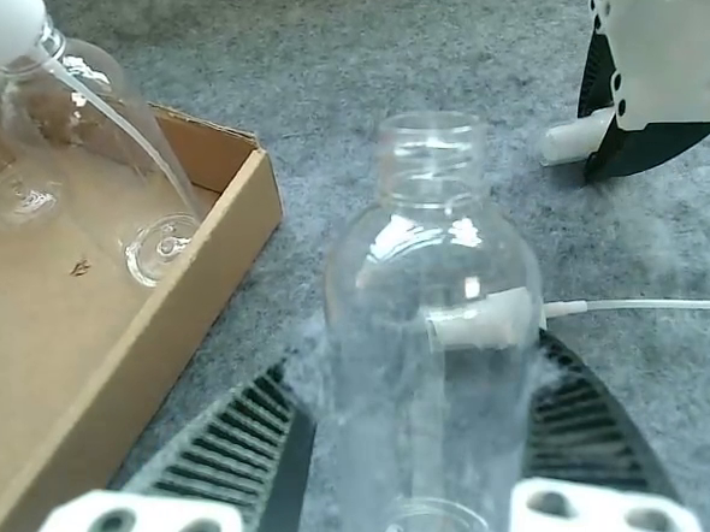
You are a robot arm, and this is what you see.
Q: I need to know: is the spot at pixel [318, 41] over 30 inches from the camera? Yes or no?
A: no
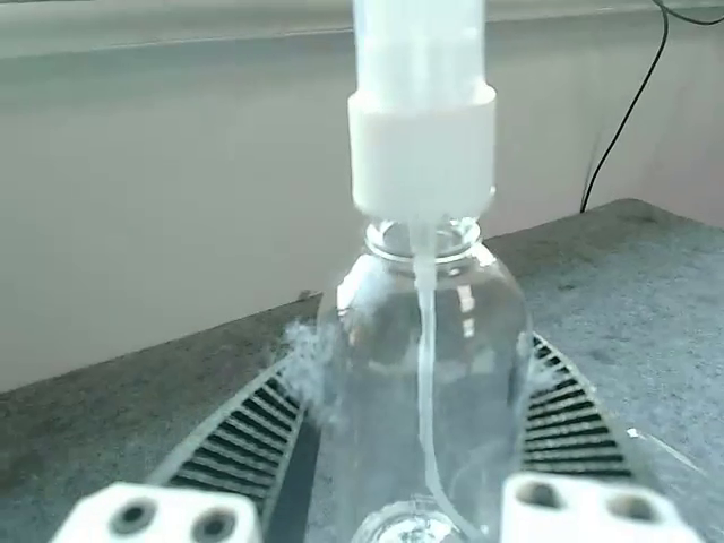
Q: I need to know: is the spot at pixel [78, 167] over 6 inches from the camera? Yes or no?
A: yes
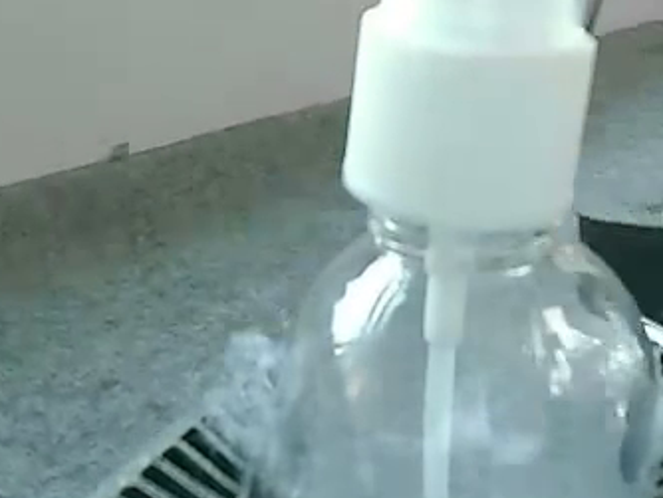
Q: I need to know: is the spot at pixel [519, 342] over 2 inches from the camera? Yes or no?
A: yes
